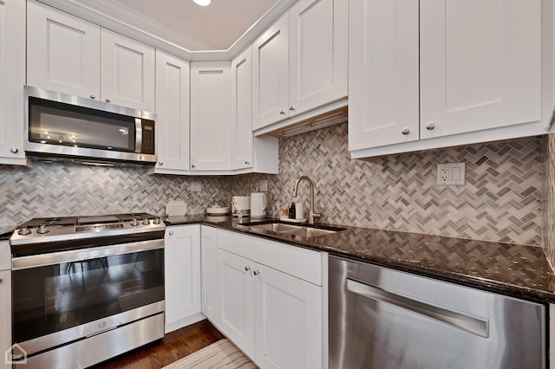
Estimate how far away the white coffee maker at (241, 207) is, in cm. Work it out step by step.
Edge pixels: (240, 195), (240, 216)
Real size ≈ 21.2 cm
Size in the image = 216 - 195 = 21 px
Focal length ≈ 240 px
Distance from the camera = focal length * real size / size in the image = 240 * 21.2 / 21 = 242.3 cm
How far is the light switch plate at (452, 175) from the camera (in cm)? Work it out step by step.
Edge pixels: (436, 173), (465, 173)
Real size ≈ 14.6 cm
Size in the image = 465 - 436 = 29 px
Distance from the camera = focal length * real size / size in the image = 240 * 14.6 / 29 = 120.8 cm
